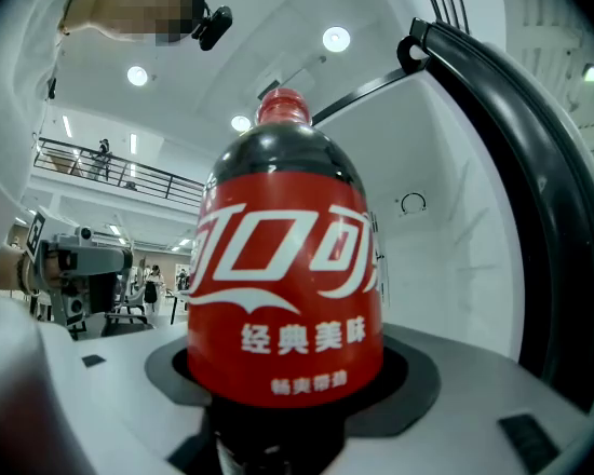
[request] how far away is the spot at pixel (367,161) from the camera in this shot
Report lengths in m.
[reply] 0.237
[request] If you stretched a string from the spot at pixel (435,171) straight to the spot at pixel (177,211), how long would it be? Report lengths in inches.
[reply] 175.6
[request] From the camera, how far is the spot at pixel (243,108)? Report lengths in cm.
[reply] 334.6
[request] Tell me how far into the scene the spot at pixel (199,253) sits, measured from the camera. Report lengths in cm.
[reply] 5.9
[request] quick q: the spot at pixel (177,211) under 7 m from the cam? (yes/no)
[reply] Yes.
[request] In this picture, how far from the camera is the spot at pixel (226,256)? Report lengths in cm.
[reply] 5.4
